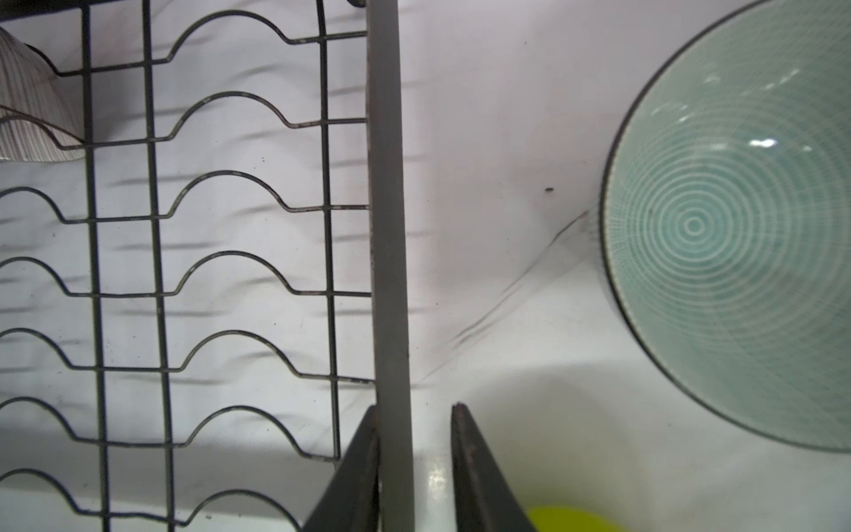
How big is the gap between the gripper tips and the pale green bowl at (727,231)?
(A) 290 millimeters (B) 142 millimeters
(B)
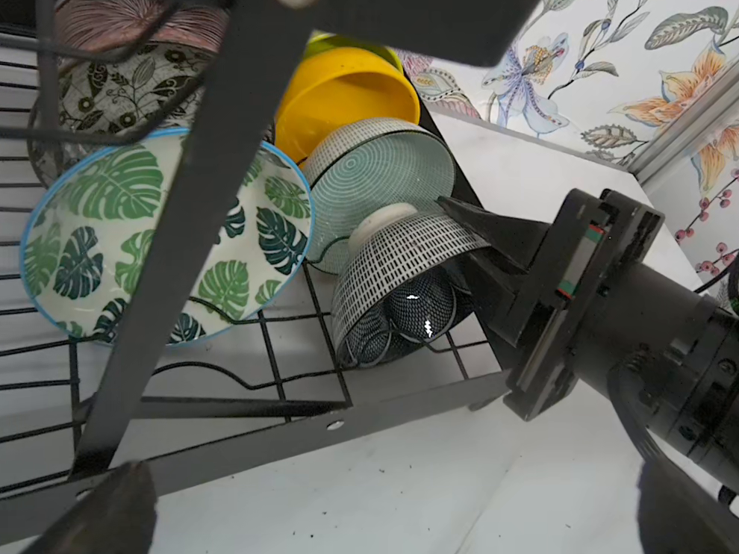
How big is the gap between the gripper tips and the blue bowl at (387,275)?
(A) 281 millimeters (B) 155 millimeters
(B)
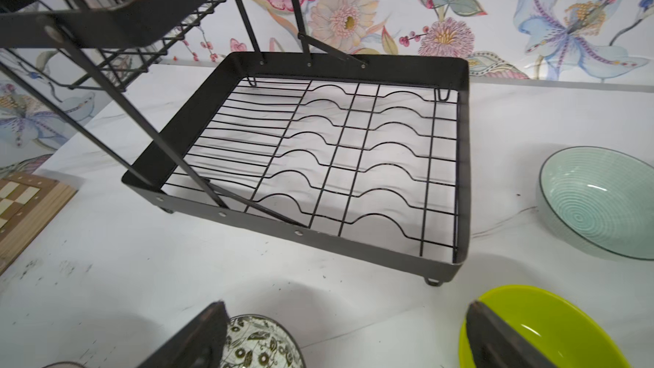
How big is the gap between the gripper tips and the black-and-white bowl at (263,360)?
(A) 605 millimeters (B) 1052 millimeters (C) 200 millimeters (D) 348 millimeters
(C)
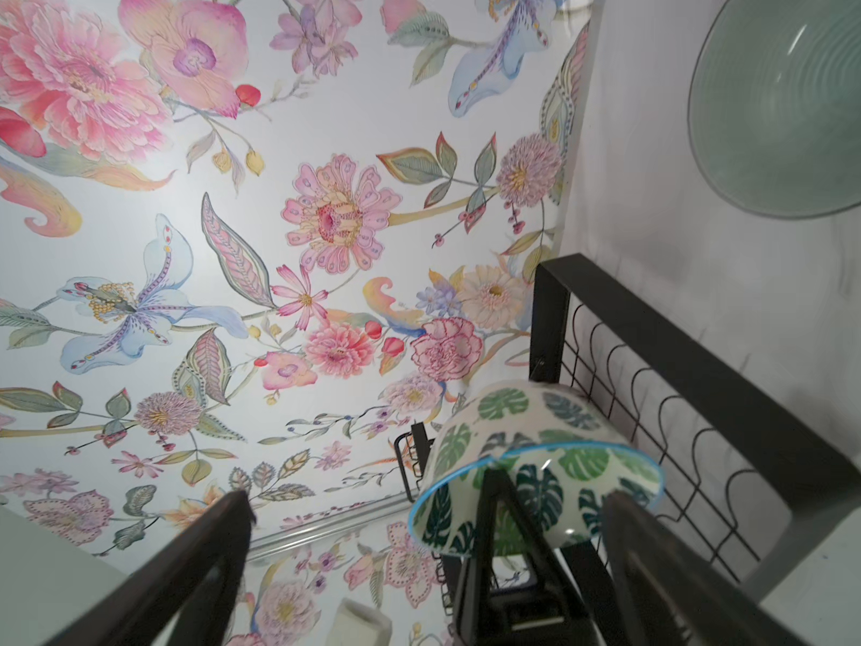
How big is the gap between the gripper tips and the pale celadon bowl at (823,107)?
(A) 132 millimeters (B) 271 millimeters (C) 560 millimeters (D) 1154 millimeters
(B)
